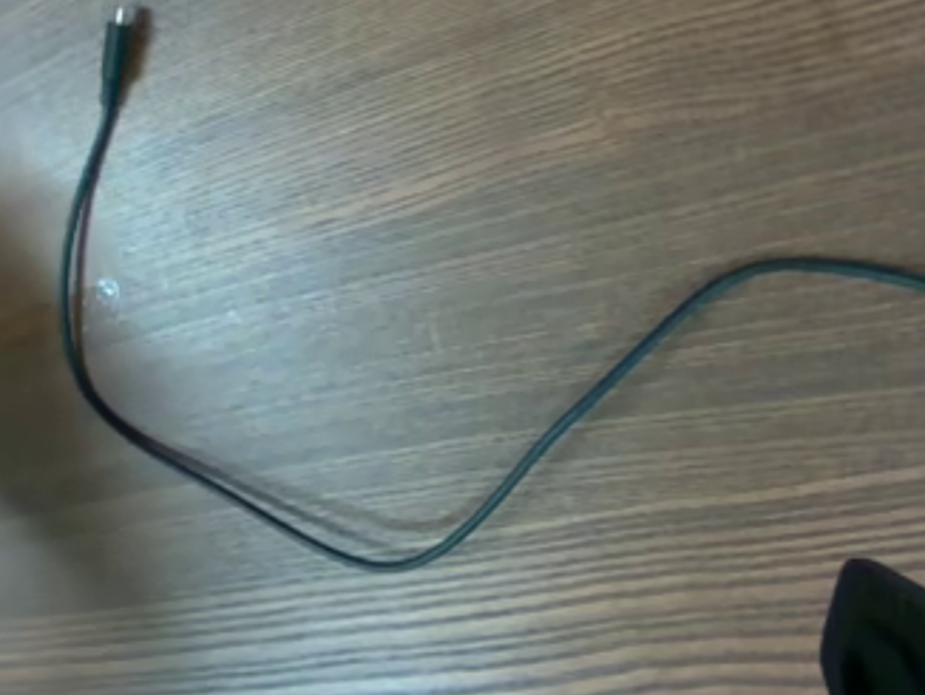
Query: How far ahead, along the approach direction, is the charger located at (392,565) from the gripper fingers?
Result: 195 millimeters
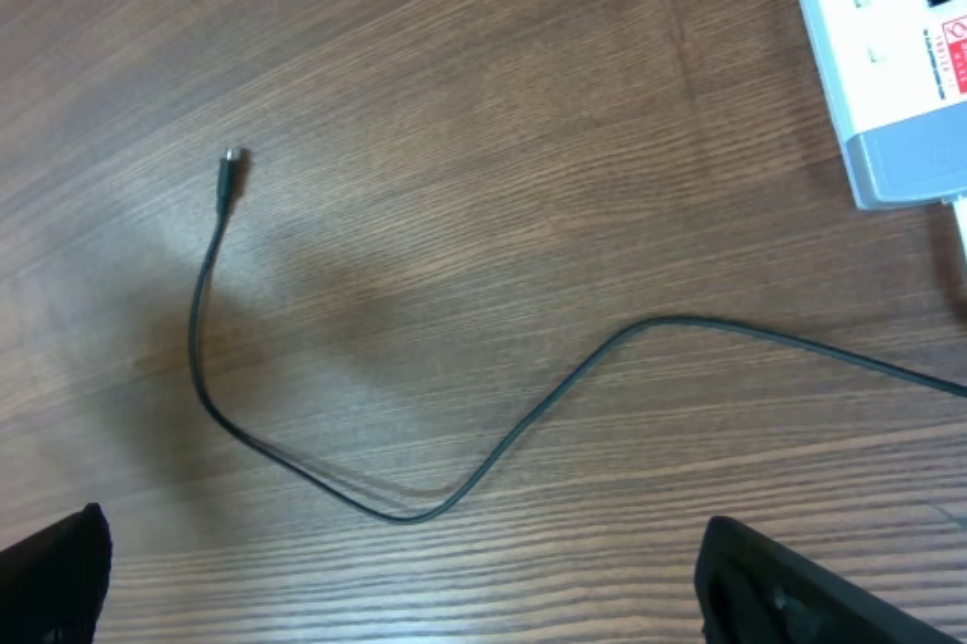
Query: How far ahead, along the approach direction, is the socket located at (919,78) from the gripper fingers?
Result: 174 millimeters
